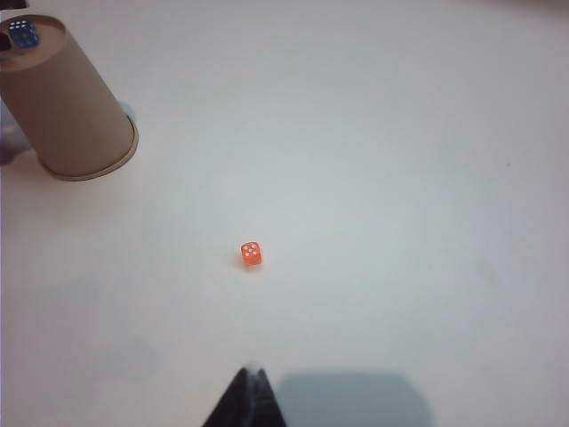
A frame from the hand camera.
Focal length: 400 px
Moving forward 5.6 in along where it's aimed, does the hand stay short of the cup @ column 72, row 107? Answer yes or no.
Yes

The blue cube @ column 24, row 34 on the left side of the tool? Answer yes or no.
Yes

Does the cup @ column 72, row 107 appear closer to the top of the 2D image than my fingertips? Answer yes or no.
Yes.

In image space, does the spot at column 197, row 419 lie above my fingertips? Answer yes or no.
No.

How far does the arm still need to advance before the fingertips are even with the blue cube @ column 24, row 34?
The blue cube @ column 24, row 34 is 19.3 cm ahead.

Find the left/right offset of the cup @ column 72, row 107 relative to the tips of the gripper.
Roughly 13.5 cm left.

